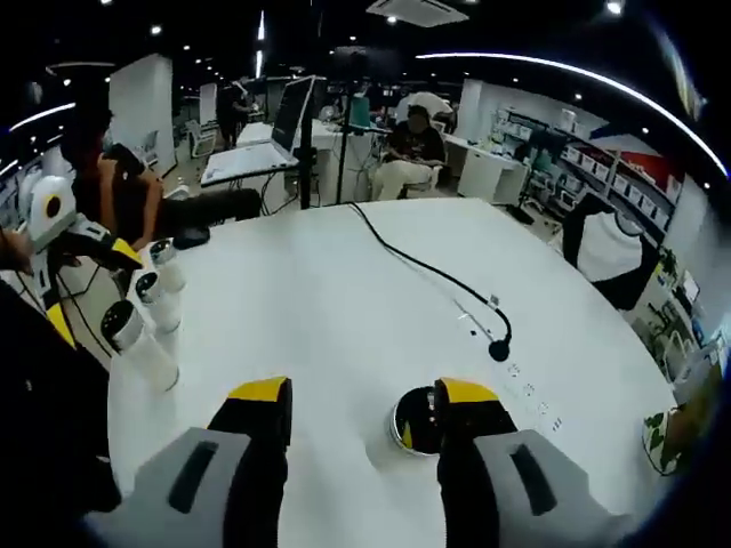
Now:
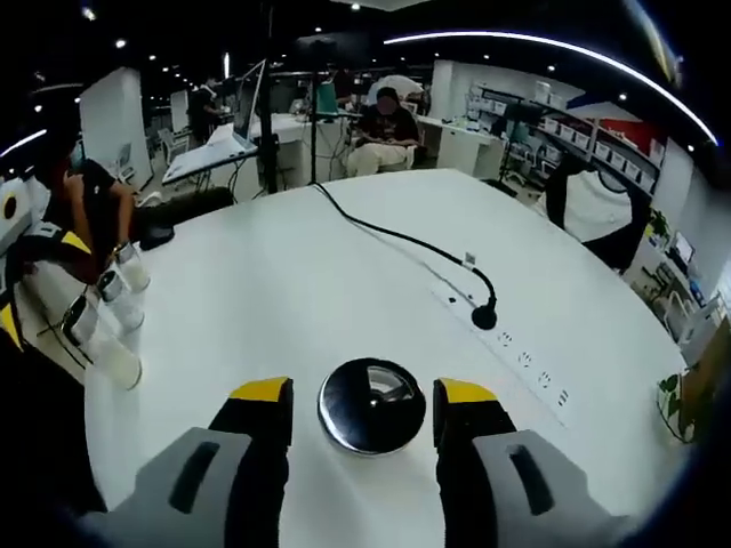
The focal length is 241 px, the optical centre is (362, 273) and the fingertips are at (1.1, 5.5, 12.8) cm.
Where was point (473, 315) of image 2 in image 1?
[490, 348]
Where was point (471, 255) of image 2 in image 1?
[495, 296]
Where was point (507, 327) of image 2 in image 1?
[517, 360]
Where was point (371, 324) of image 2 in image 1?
[403, 350]
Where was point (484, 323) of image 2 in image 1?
[499, 355]
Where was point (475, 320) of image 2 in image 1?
[491, 352]
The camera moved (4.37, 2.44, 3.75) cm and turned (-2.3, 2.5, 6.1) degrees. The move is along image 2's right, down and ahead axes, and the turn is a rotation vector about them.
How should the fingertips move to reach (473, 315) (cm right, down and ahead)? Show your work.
Same point in image 1: (490, 348)
Lens distortion: too large to triangulate
Depth ≈ 29.8 cm
Right of the camera ≈ 15.1 cm
Down from the camera ≈ 5.7 cm
Offset = (right, down, depth) - fingertips = (15.1, 5.7, 29.8) - (1.1, 5.5, 12.8) = (14.0, 0.2, 17.0) cm
Is that point where the fingertips would close? no
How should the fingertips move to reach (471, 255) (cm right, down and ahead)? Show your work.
Same point in image 1: (495, 296)
Lens distortion: too large to triangulate
Depth ≈ 28.7 cm
Right of the camera ≈ 14.0 cm
Down from the camera ≈ -2.4 cm
Offset = (right, down, depth) - fingertips = (14.0, -2.4, 28.7) - (1.1, 5.5, 12.8) = (12.9, -7.9, 15.9) cm
Is that point where the fingertips would close? no
